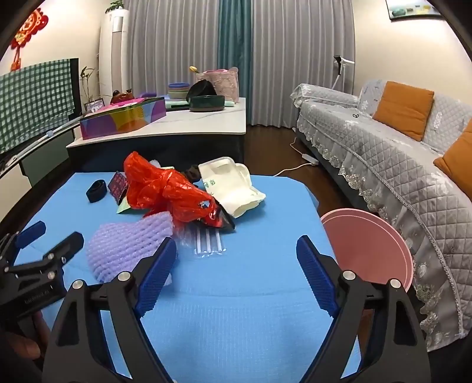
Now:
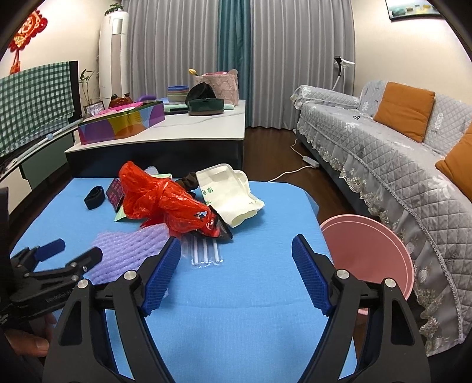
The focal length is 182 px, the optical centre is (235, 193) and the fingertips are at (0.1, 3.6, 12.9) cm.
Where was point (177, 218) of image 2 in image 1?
[181, 207]
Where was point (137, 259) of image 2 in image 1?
[141, 247]
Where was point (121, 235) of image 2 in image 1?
[125, 225]
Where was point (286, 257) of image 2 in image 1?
[288, 248]
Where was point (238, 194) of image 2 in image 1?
[240, 186]
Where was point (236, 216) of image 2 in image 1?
[238, 207]
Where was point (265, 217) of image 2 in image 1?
[266, 209]
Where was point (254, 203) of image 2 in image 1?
[255, 195]
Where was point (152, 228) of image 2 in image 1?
[156, 216]
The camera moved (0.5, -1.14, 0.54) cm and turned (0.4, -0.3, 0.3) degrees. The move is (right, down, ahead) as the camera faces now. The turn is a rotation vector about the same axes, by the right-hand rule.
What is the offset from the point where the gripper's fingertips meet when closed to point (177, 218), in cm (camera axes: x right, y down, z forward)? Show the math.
In image 1: (181, 207)
Lens distortion: small
Without the rotation = (181, 207) rotated by (-0.4, 0.3, -0.3) degrees = (182, 209)
Parallax in y = 209 - 218 = -9 px, too small to triangulate
Depth ≈ 22.3 cm
Right of the camera ≈ -7.4 cm
Down from the camera ≈ 3.2 cm
From the fingertips = (right, down, depth) - fingertips = (-7.4, 3.2, 22.3) - (0.1, 3.6, 12.9) = (-7.5, -0.4, 9.4) cm
Between the fingers? no
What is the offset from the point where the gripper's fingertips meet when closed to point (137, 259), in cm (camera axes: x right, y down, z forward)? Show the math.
In image 1: (141, 247)
Lens distortion: too large to triangulate
Depth ≈ 17.5 cm
Right of the camera ≈ -11.2 cm
Down from the camera ≈ 7.5 cm
From the fingertips = (right, down, depth) - fingertips = (-11.2, 7.5, 17.5) - (0.1, 3.6, 12.9) = (-11.3, 3.9, 4.6) cm
Between the fingers? no
